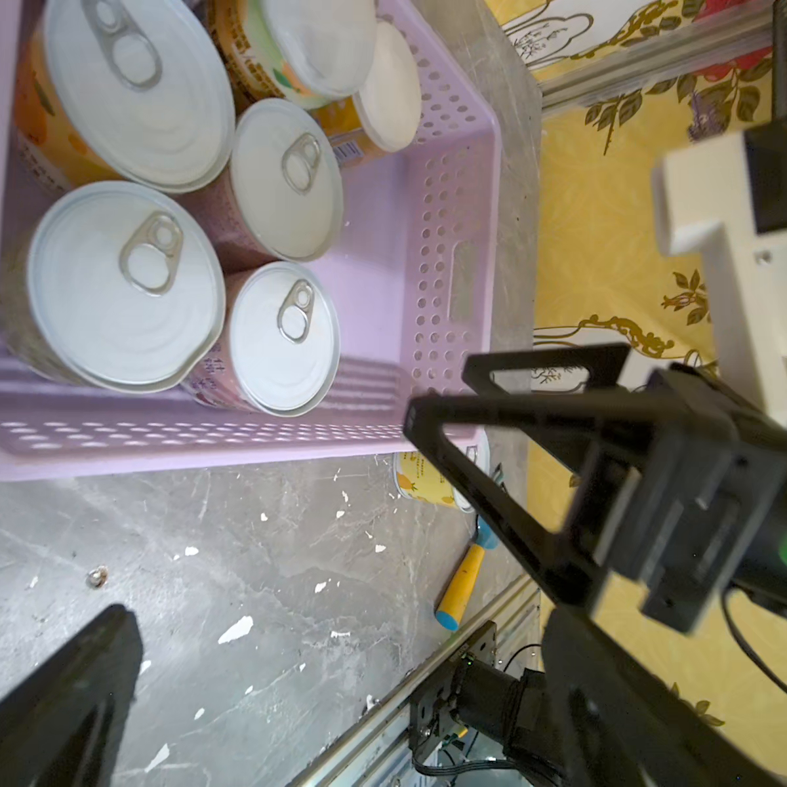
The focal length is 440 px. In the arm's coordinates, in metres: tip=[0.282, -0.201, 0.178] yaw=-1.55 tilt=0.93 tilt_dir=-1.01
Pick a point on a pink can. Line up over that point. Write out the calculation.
Pink can: at (268, 367)
Spot straight below the gripper: (61, 484)
Gap right in the picture ≈ 0.075 m
Gap up in the picture ≈ 0.051 m
Picture right, in the arm's axes = (cos(yaw), sin(yaw)) = (cos(-1.55), sin(-1.55)) = (0.021, -1.000)
Picture up, in the arm's axes = (-sin(yaw), cos(yaw)) = (1.000, 0.021)
Move = gap right · picture right + gap up · picture up = 0.075 · (0.021, -1.000) + 0.051 · (1.000, 0.021) = (0.053, -0.074) m
New position = tip + move = (0.282, -0.201) + (0.053, -0.074) = (0.335, -0.275) m
Length of the move = √(0.053² + (-0.074)²) = 0.091 m
Lined up before moving (within 0.02 m)? 0.091 ≥ 0.02, so no
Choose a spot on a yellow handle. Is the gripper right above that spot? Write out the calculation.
Yellow handle: at (452, 608)
Spot straight below the gripper: (61, 484)
Gap right in the picture ≈ 0.367 m
Gap up in the picture ≈ -0.199 m
Picture right, in the arm's axes = (cos(yaw), sin(yaw)) = (cos(-1.55), sin(-1.55)) = (0.021, -1.000)
Picture up, in the arm's axes = (-sin(yaw), cos(yaw)) = (1.000, 0.021)
Move = gap right · picture right + gap up · picture up = 0.367 · (0.021, -1.000) + (-0.199) · (1.000, 0.021) = (-0.191, -0.371) m
New position = tip + move = (0.282, -0.201) + (-0.191, -0.371) = (0.091, -0.572) m
Length of the move = √((-0.191)² + (-0.371)²) = 0.417 m
Lined up (within 0.02 m)? 0.417 ≥ 0.02, so no
